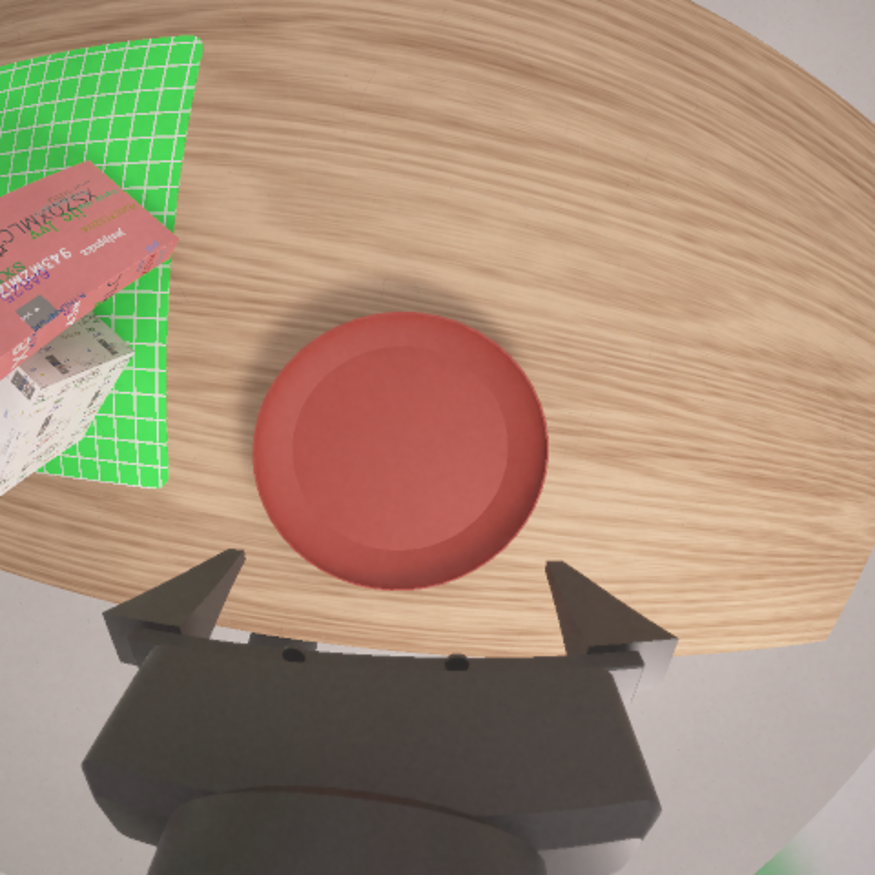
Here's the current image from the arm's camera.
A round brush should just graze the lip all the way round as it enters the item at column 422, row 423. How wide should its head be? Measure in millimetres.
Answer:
181 mm
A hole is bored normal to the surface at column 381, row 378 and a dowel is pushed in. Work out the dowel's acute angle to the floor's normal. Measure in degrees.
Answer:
0°
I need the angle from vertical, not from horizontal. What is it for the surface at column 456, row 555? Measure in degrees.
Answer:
56°
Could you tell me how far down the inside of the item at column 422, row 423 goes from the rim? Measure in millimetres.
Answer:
17 mm
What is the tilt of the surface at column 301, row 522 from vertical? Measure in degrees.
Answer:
58°
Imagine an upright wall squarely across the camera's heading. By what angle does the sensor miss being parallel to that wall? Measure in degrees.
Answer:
71°
